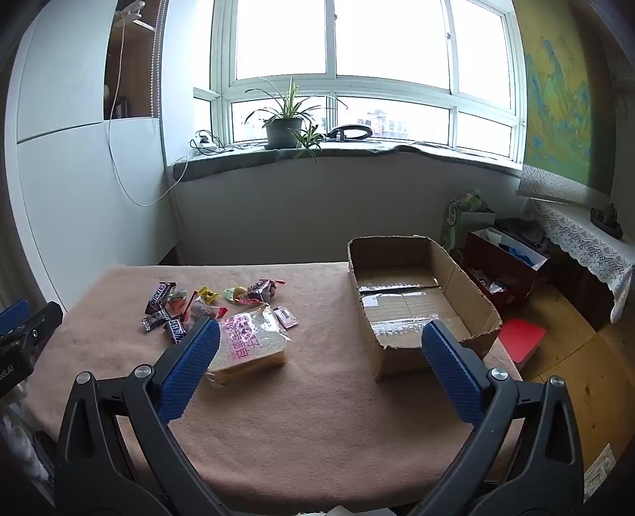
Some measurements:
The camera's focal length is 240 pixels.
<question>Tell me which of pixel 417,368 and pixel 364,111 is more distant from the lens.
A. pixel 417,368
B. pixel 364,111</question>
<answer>B</answer>
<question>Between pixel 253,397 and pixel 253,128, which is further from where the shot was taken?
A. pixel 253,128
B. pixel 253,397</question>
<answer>A</answer>
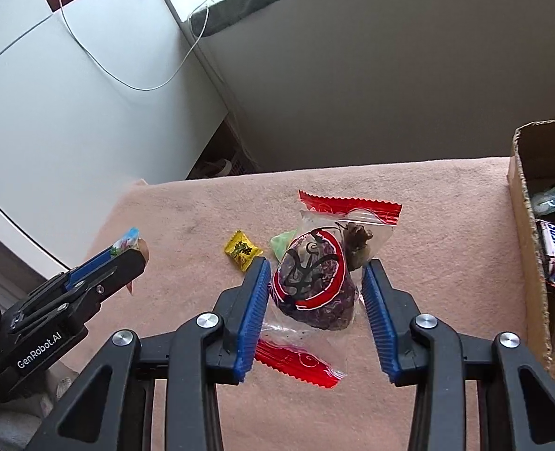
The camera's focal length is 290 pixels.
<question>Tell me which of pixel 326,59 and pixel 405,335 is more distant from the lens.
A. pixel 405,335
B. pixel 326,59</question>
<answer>B</answer>
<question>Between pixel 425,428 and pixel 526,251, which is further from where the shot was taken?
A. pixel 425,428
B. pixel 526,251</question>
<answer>B</answer>
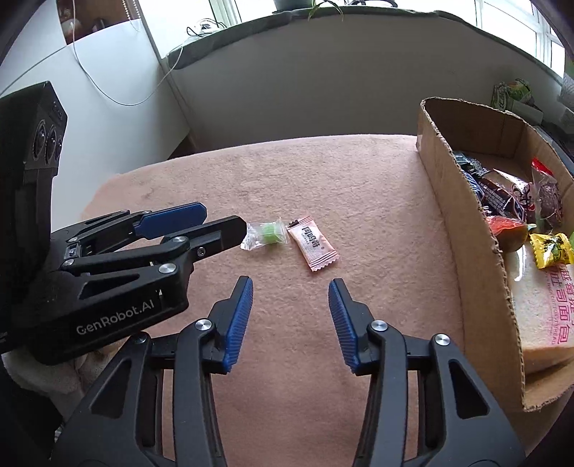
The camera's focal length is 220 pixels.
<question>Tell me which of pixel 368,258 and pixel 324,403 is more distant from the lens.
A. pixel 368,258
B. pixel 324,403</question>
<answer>A</answer>
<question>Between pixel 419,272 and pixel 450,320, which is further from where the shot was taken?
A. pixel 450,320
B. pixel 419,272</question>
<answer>B</answer>
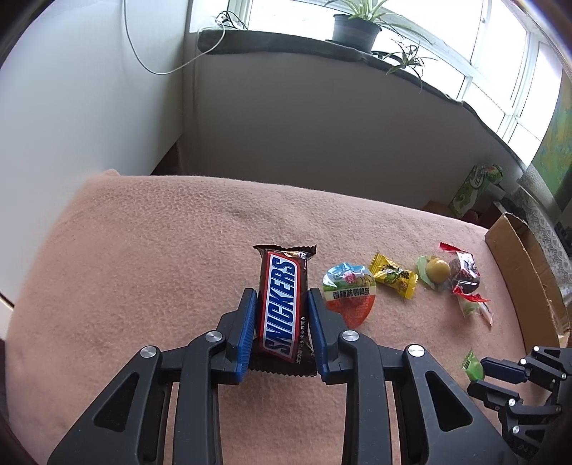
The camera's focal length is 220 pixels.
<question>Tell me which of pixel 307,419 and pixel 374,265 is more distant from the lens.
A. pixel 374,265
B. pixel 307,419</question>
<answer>A</answer>
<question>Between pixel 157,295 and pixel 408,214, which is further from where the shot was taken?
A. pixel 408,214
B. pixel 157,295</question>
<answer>A</answer>
